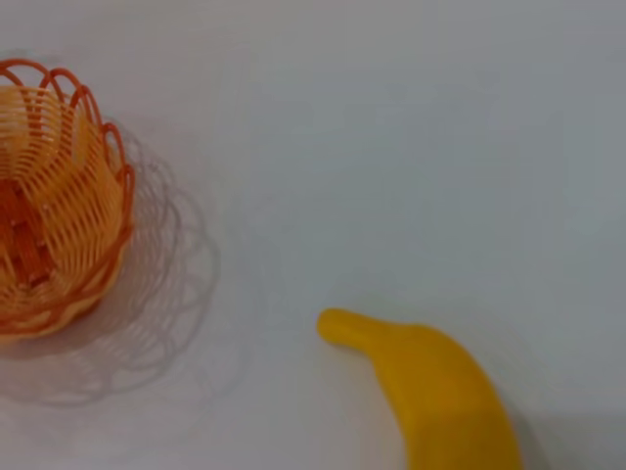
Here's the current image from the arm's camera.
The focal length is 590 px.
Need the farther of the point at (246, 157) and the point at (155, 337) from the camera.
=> the point at (246, 157)
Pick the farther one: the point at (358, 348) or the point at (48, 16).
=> the point at (48, 16)
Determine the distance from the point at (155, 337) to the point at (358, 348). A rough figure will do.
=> approx. 92mm
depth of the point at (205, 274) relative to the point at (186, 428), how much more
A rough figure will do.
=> approx. 46mm
